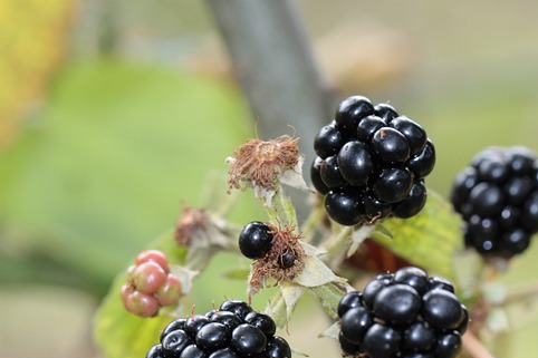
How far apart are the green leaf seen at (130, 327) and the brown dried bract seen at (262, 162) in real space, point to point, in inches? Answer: 1.8 inches
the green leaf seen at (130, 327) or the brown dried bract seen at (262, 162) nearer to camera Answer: the brown dried bract
